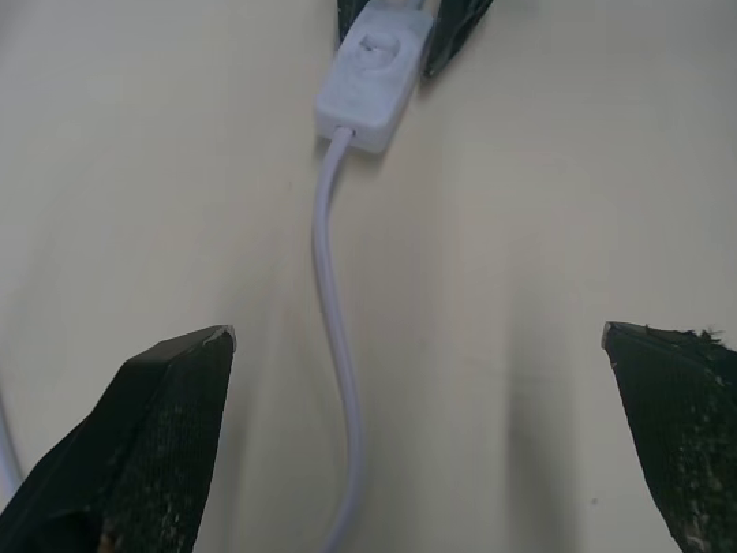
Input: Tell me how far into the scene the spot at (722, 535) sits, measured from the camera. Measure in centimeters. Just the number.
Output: 6.7
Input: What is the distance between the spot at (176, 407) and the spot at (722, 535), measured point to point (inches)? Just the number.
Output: 2.9
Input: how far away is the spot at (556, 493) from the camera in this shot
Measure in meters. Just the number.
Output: 0.138
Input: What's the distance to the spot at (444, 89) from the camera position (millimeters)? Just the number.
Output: 198
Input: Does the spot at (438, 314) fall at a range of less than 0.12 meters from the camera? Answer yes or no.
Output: no
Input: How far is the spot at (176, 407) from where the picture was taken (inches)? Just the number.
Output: 2.9
